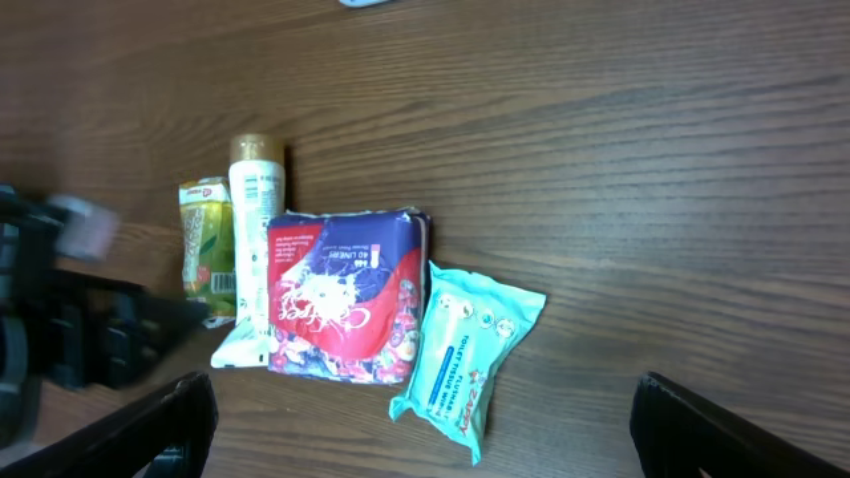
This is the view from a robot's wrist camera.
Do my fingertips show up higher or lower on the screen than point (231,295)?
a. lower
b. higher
a
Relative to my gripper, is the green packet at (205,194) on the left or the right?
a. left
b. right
a
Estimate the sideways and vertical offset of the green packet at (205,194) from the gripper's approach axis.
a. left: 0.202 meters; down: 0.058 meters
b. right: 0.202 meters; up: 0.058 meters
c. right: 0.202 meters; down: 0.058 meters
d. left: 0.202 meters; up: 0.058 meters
a
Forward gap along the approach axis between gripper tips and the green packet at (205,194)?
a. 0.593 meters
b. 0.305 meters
b
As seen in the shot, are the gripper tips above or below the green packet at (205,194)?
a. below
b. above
a
